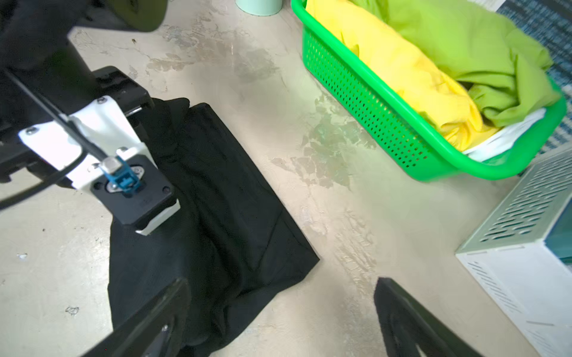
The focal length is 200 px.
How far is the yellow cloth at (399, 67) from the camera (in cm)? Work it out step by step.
Physical size ≈ 5.7 cm
Endpoints: (386, 83), (418, 48)
Apparent size = √((418 - 386)² + (83 - 48)²) = 47 px
Depth = focal length · physical size / apparent size = 200 · 5.7 / 47 = 24.3 cm
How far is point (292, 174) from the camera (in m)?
0.287
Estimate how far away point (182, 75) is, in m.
0.337
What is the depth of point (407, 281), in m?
0.246
